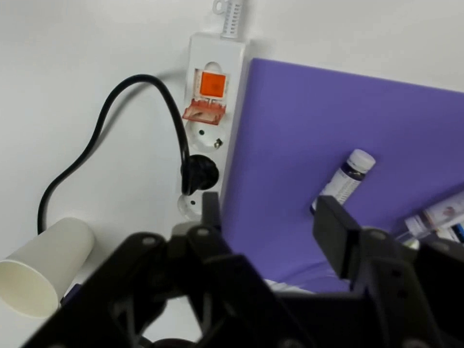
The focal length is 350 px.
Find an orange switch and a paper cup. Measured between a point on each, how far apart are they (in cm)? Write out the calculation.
Orange switch: pixel (212, 80), depth ≈ 31.2 cm
Paper cup: pixel (25, 278), depth ≈ 42.4 cm
Offset across the image ≈ 30.3 cm
Depth offset = 42.4 - 31.2 = 11.2 cm
Total distance = √(offset across the image² + depth offset²) = √(30.3² + 11.2²) = 32.3 cm
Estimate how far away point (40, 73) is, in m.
0.393
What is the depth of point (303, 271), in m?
0.431
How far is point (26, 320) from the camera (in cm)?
61.8
